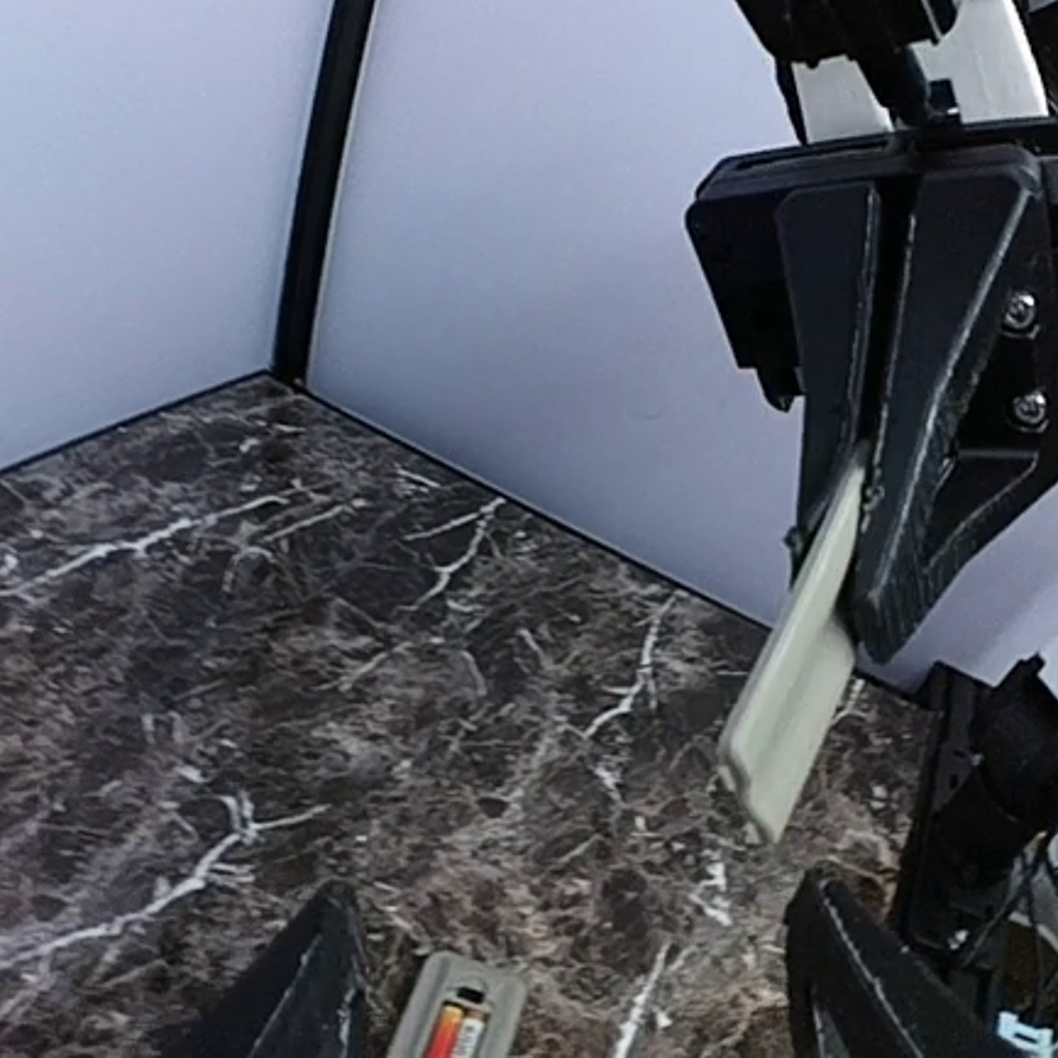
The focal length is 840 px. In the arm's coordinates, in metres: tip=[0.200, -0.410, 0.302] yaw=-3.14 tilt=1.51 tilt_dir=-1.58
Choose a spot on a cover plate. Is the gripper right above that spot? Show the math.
Cover plate: pixel (797, 692)
Where the gripper would land: below the image
Gap right in the image ≈ 0.020 m
Gap up in the image ≈ 0.019 m
Image right, in the arm's axes = (cos(yaw), sin(yaw)) = (cos(-3.14), sin(-3.14)) = (-1.000, -0.002)
Image up, in the arm's axes = (-sin(yaw), cos(yaw)) = (0.002, -1.000)
Move = gap right * image right + gap up * image up = 0.020 * (-1.000, -0.002) + 0.019 * (0.002, -1.000) = (-0.020, -0.019) m
New position = tip + move = (0.200, -0.410) + (-0.020, -0.019) = (0.180, -0.429) m
Distance to move = sqrt((-0.020)^2 + (-0.019)^2) = 0.028 m
Lined up (within 0.02 m)? 0.028 >= 0.02, so no
